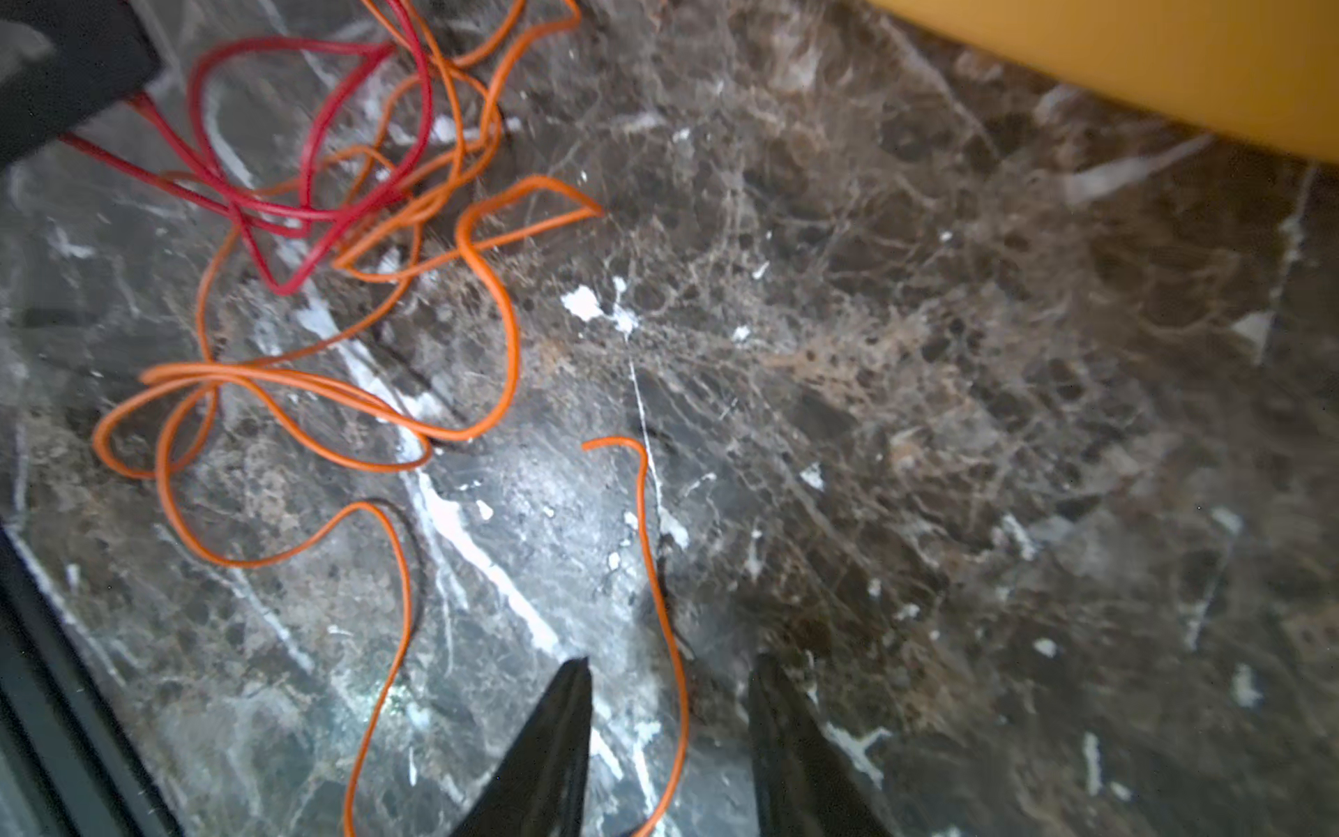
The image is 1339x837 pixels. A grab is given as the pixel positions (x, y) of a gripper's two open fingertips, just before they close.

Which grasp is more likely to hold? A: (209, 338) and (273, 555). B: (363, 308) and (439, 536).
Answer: B

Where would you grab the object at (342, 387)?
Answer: [[344, 318], [393, 532]]

